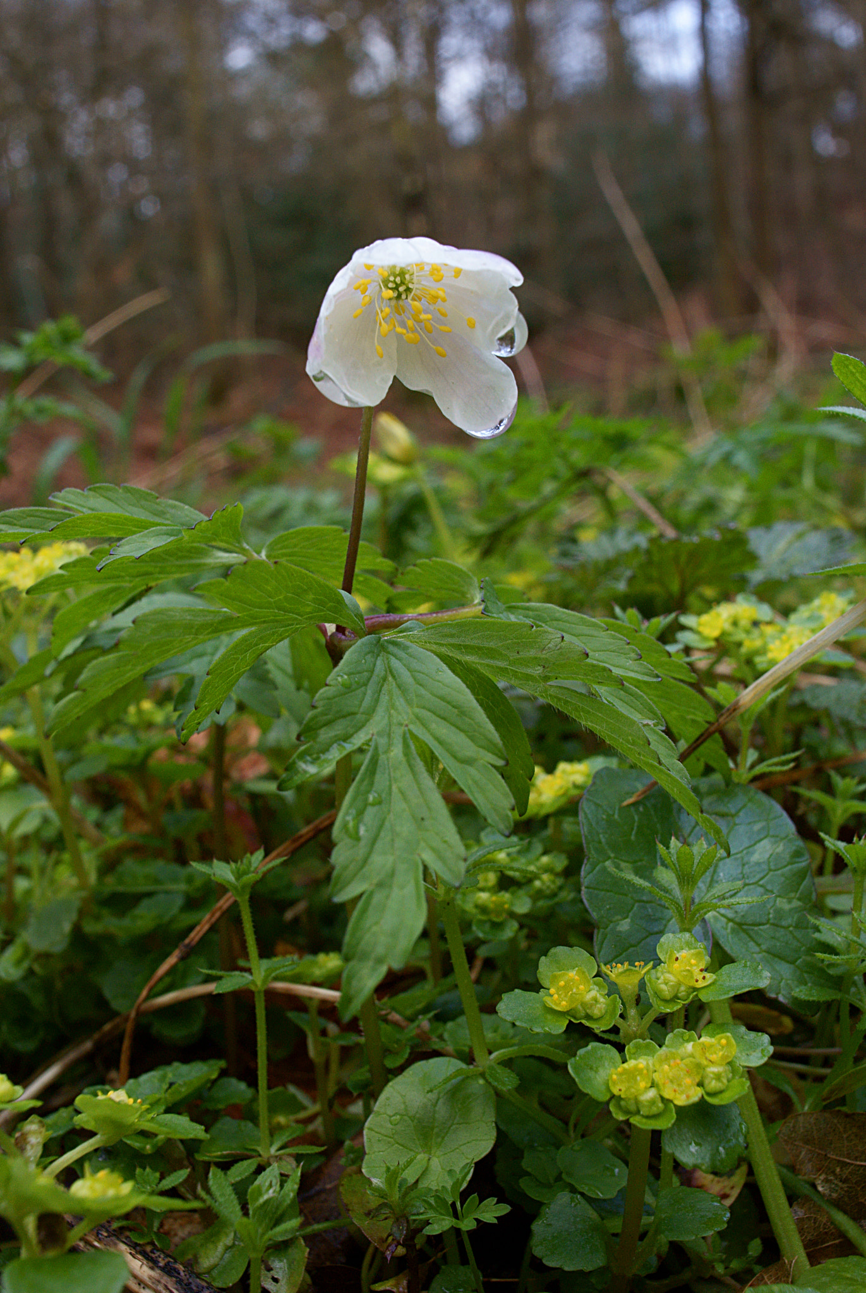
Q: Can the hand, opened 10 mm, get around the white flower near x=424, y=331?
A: No
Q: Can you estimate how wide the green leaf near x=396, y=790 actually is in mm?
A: 26 mm
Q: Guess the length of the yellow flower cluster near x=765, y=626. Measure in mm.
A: 27 mm
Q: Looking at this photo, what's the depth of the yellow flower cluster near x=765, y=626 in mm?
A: 193 mm
